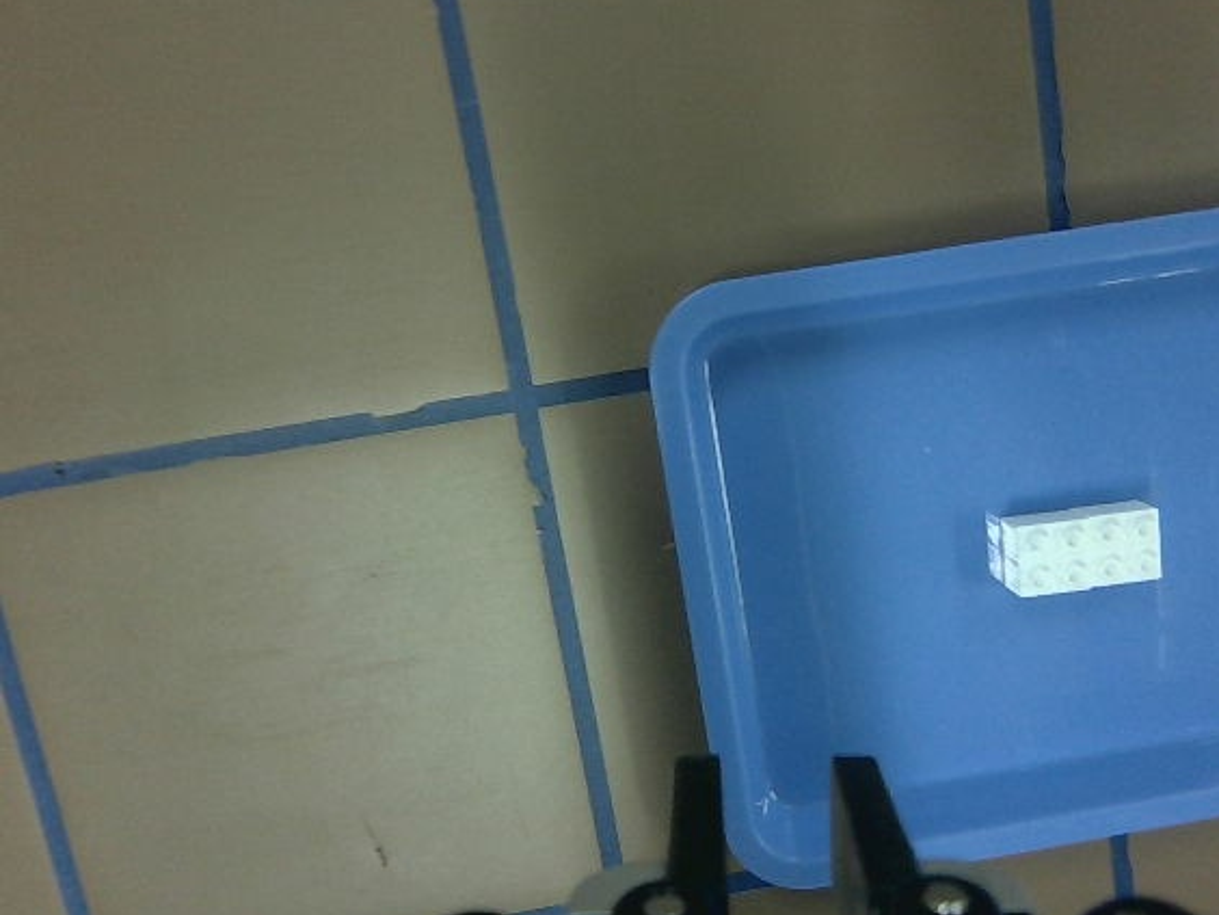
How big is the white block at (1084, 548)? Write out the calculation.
Real span ≈ 7.3 cm
Edges: (988, 558), (1160, 541)
Span in pixels = √((1160 − 988)² + (558 − 541)²) = 173 px
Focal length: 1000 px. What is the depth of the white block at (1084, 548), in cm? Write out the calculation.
Distance from the camera = focal length × real span / span in pixels = 1000 × 7.3 / 173 = 42.2 cm
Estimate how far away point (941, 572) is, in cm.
45.5
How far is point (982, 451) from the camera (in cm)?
44.8
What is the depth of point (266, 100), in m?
0.40
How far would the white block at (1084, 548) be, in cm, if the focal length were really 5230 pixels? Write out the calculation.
Distance from the camera = focal length × real span / span in pixels = 5230 × 7.3 / 173 = 220.7 cm
